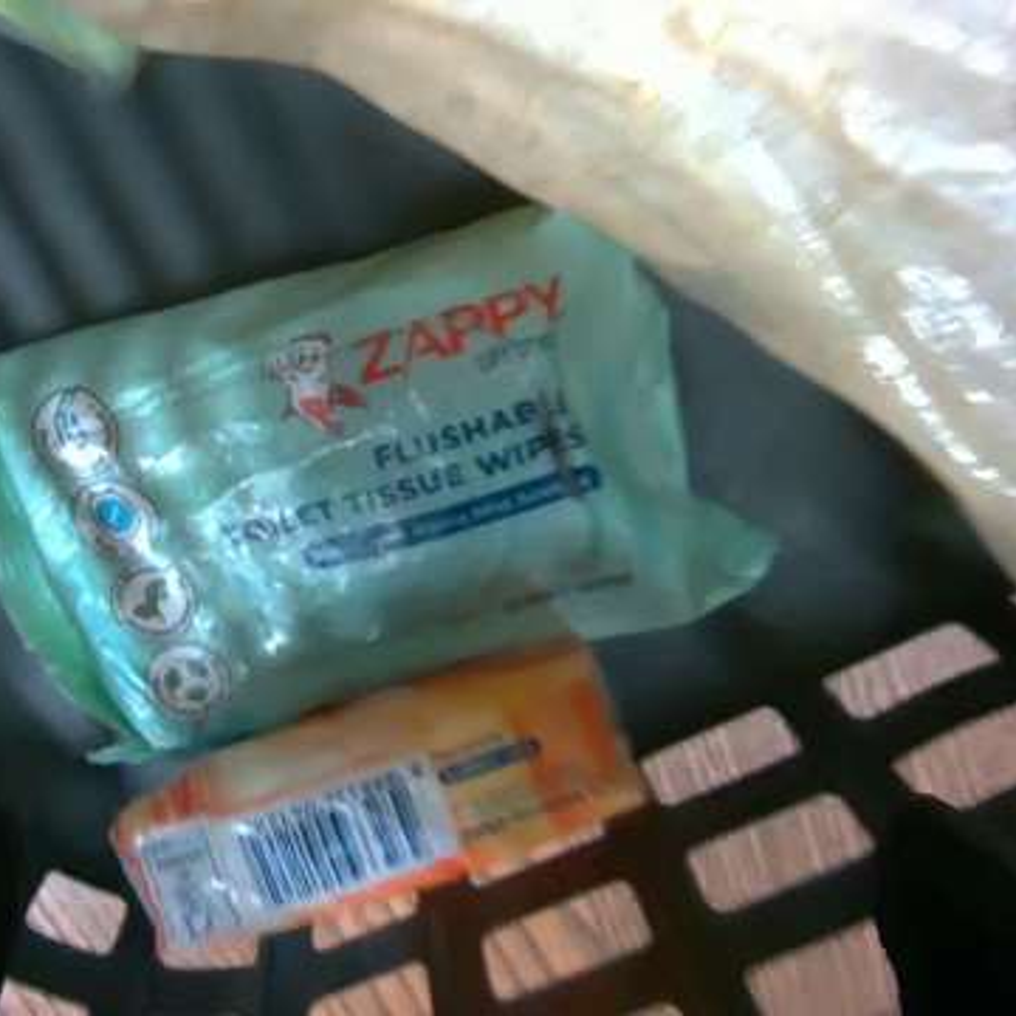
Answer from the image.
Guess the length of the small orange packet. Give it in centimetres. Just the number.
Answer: 7.4
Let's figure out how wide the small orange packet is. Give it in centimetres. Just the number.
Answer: 2.7
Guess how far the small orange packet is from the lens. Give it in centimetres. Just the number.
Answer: 12.9
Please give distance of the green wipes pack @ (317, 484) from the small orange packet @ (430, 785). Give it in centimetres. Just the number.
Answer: 5.0
